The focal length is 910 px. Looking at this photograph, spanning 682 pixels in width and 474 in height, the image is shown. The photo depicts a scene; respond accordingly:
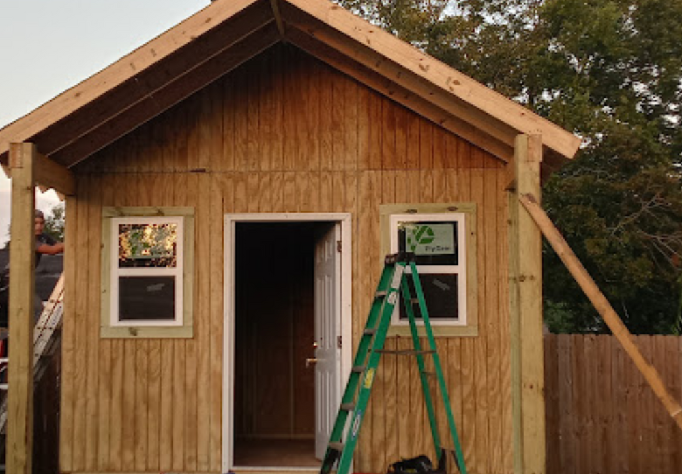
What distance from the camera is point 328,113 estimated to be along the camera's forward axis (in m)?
7.70

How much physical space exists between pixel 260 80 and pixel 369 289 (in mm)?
1996

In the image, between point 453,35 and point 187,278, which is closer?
point 187,278

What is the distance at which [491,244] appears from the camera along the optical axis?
7.57m

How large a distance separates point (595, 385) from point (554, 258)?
20.8 ft

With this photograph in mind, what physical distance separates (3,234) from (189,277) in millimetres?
25406

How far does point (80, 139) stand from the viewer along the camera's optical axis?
24.2 feet

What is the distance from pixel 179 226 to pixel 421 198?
80.1 inches

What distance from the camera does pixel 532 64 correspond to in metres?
17.2

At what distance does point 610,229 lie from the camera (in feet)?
49.6

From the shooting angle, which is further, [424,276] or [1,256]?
[1,256]

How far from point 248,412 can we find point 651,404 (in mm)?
4529

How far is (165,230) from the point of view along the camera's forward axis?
7625 millimetres

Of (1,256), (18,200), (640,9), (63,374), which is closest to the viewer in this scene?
(18,200)

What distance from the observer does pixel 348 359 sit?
7.57 meters

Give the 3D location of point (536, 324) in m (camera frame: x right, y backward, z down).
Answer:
(1.35, -6.29, 0.61)

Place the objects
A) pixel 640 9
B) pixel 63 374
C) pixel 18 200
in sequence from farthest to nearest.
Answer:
pixel 640 9 → pixel 63 374 → pixel 18 200

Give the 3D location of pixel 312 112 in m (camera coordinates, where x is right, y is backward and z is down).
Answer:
(-0.25, -7.72, -1.06)

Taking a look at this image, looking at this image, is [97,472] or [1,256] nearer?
[97,472]

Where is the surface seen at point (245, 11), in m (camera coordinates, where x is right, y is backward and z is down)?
(-0.71, -6.73, -1.67)

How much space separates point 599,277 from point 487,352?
28.4 ft

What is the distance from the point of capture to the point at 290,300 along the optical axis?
10945 millimetres

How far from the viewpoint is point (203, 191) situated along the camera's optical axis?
7.64m
